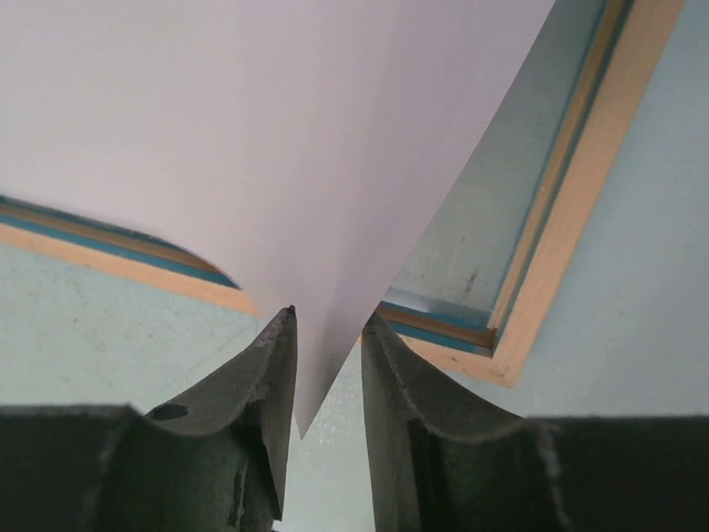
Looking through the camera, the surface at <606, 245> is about 21.5 cm away.
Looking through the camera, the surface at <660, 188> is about 19.9 cm away.
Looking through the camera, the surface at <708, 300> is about 21.6 cm away.
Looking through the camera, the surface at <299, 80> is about 20.6 cm away.
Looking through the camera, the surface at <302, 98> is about 20.9 cm away.
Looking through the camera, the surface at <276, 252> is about 24.7 cm away.
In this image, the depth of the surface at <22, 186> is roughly 27.4 cm.
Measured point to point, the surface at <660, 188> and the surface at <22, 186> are 33.2 cm apart.
